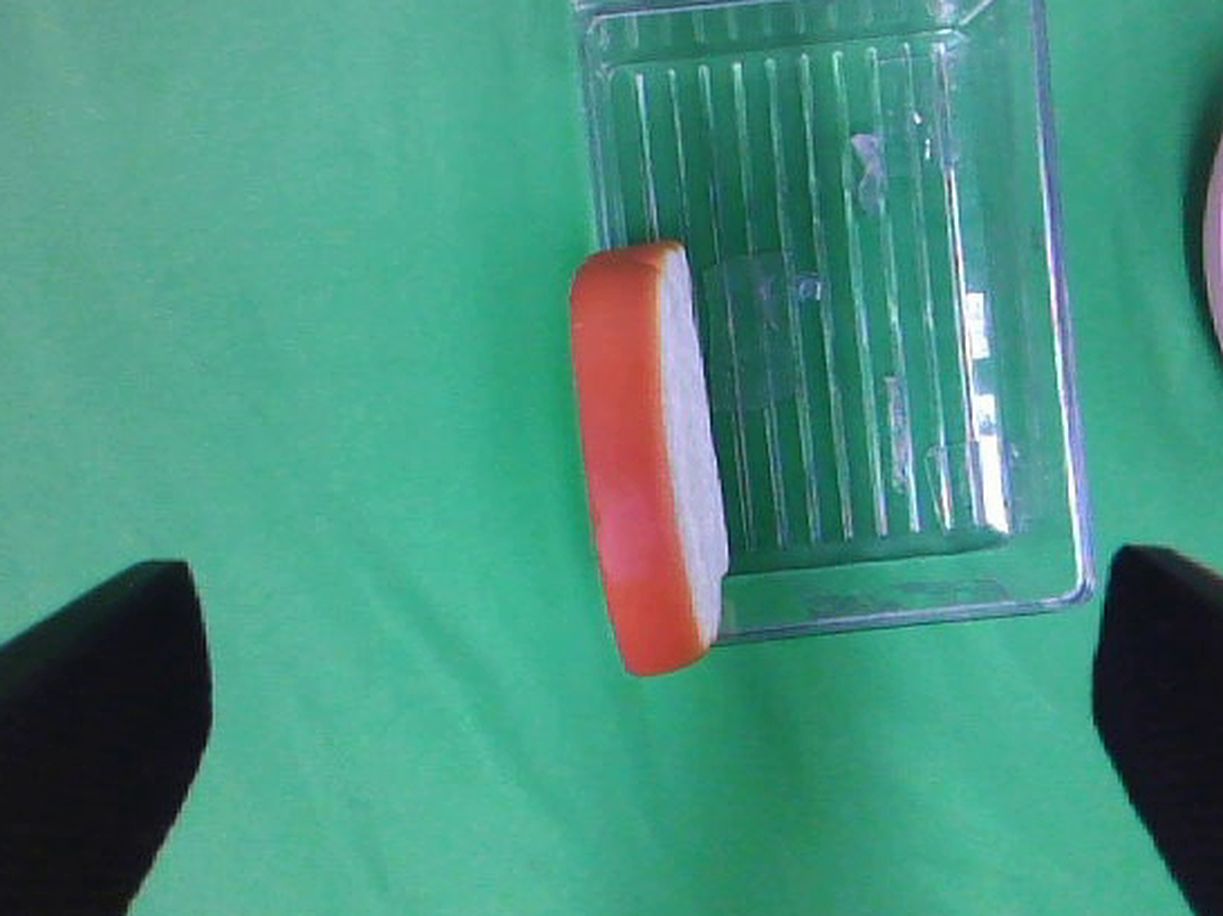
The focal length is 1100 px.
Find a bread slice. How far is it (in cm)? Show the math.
Location: (652, 489)
Edge pixels: (619, 250), (678, 667)
Size in pixels = √((678 - 619)² + (667 - 250)²) = 421 px
True size ≈ 9.3 cm
Distance = focal length × true size / size in pixels = 1100 × 9.3 / 421 = 24.3 cm
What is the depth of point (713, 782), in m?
0.37
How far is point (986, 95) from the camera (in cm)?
34.9
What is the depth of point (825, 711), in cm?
36.7
